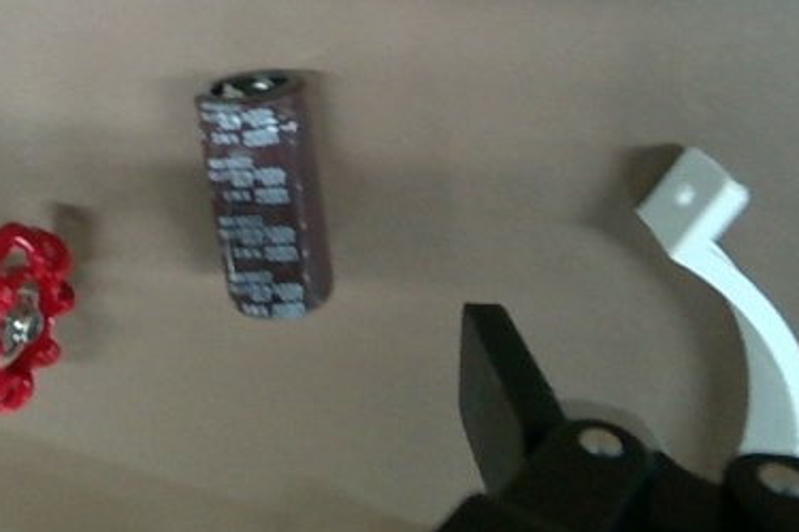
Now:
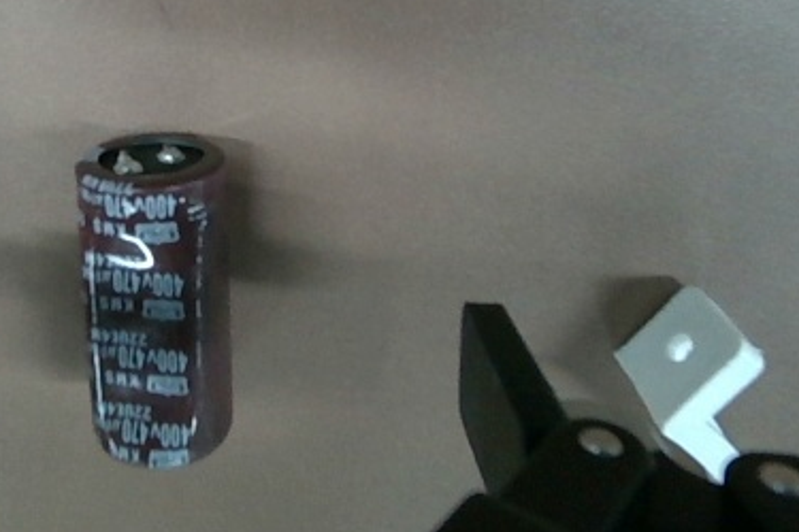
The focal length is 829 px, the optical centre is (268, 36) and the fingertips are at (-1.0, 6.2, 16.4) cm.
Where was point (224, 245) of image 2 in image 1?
[313, 145]
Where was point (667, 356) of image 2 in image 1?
[675, 202]
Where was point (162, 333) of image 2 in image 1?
[273, 213]
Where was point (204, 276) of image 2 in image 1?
[300, 167]
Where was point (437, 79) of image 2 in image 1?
[464, 6]
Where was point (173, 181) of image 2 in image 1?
[268, 98]
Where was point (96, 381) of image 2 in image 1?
[228, 258]
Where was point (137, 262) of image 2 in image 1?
[248, 162]
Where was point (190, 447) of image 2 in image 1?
[304, 300]
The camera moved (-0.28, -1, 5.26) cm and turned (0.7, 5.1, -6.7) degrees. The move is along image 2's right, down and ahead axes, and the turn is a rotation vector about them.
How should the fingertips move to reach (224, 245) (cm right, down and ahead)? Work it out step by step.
Same point in image 1: (313, 145)
Lens distortion: small
Corrected for the turn = (313, 145) rotated by (-0.7, -5.1, 6.7) degrees = (226, 155)
Disparity in y = 155 - 245 = -90 px
Pixels from centre = 155 - 36 = 119 px
Depth = (focal length * move down - pixels from centre * move ahead) / disparity = (829 * (-1) - 119 * 5.26) / (-90) = (-829 - 625.94) / (-90) = -1454.94 / (-90) = 16.2 cm
Right of the camera = (x - centre x) * depth / focal length = (224 - 268) * 16.2 / 829 = -0.9 cm
Down from the camera = (y - centre y) * depth / focal length = (245 - 36) * 16.2 / 829 = 4.1 cm
From the fingertips = (right, down, depth) - fingertips = (-0.9, 4.1, 16.2) - (-1.0, 6.2, 16.4) = (0.1, -2.1, -0.2) cm
Is that point where the fingertips would close? no
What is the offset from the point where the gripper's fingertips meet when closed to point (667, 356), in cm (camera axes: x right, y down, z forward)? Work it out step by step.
Same point in image 1: (675, 202)
Lens distortion: small
Corrected for the turn = (675, 202) rotated by (-0.7, -5.1, 6.7) degrees = (567, 247)
Disparity in y = 247 - 356 = -109 px
Pixels from centre = 247 - 36 = 211 px
Depth = (focal length * move down - pixels from centre * move ahead) / disparity = (829 * (-1) - 211 * 5.26) / (-109) = (-829 - 1109.86) / (-109) = -1938.86 / (-109) = 17.8 cm
Right of the camera ≈ 8.7 cm
Down from the camera ≈ 7.0 cm
From the fingertips = (right, down, depth) - fingertips = (8.7, 7.0, 17.8) - (-1.0, 6.2, 16.4) = (9.7, 0.8, 1.4) cm
Is that point where the fingertips would close? no
